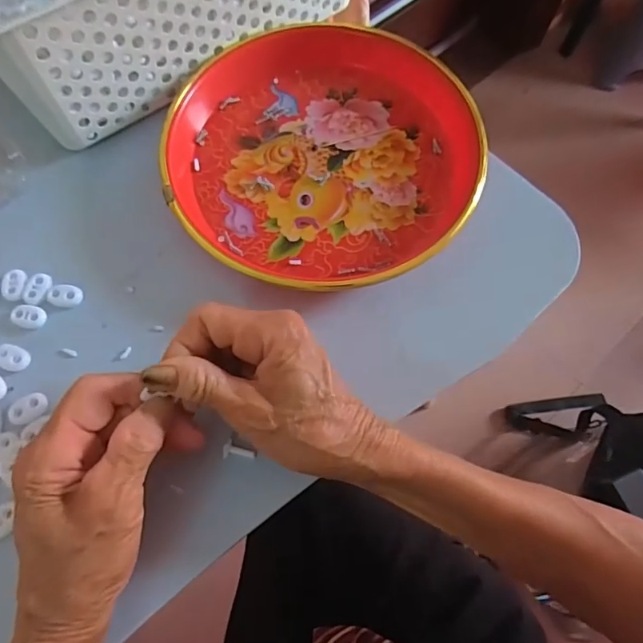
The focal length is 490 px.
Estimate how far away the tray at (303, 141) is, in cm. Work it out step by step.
Edge pixels: (160, 157), (488, 157)
Actual span: about 23.8 cm
Apparent span = 488 - 160 = 328 px
Distance = focal length * actual span / apparent span = 490 * 23.8 / 328 = 35.6 cm
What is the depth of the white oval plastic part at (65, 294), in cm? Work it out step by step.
Edge pixels: (46, 294), (83, 298)
Actual span: about 2.4 cm
Apparent span = sqrt((83 - 46)^2 + (298 - 294)^2) = 37 px
Distance = focal length * actual span / apparent span = 490 * 2.4 / 37 = 31.8 cm
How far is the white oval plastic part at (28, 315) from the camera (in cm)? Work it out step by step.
Edge pixels: (9, 317), (47, 317)
Actual span: about 2.4 cm
Apparent span = 47 - 9 = 38 px
Distance = focal length * actual span / apparent span = 490 * 2.4 / 38 = 30.9 cm
